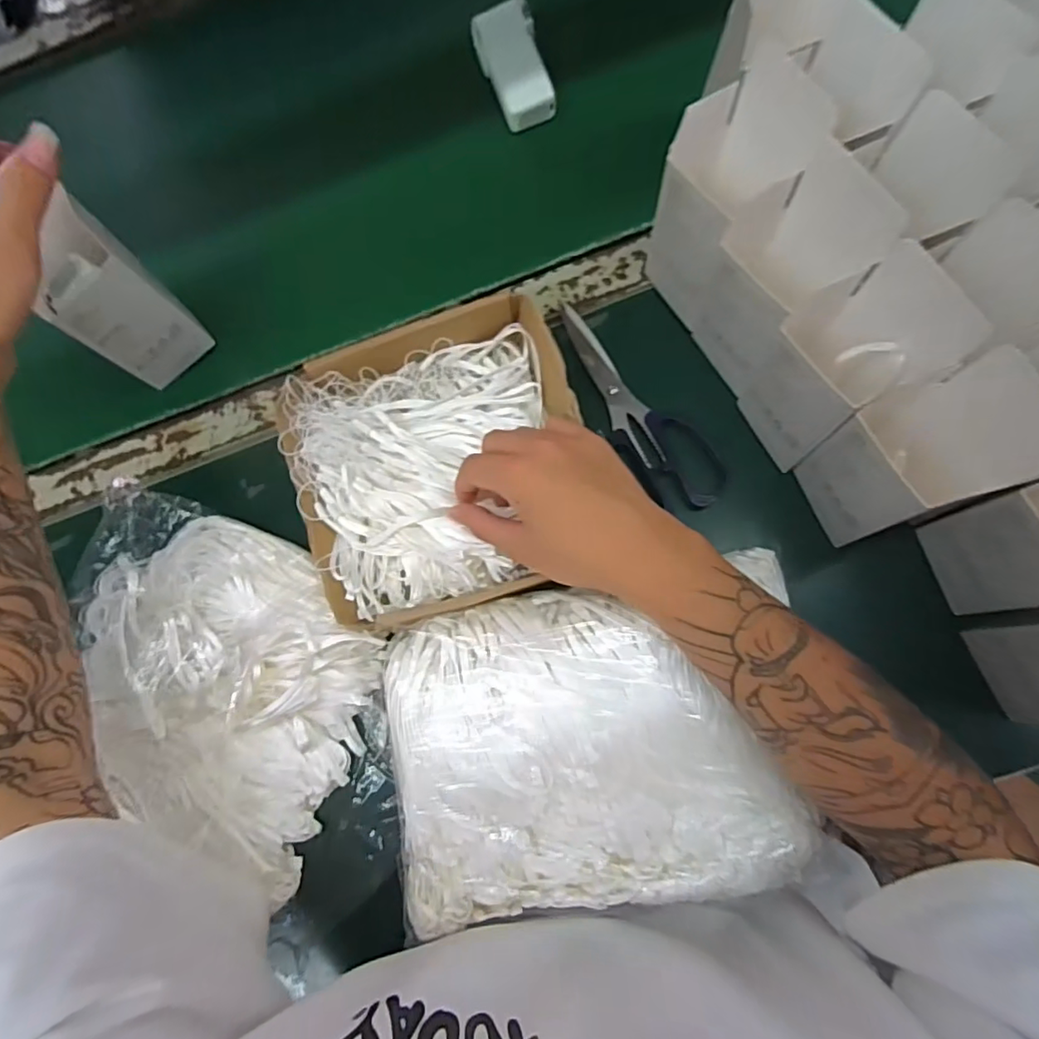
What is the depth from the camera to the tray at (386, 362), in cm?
40.3
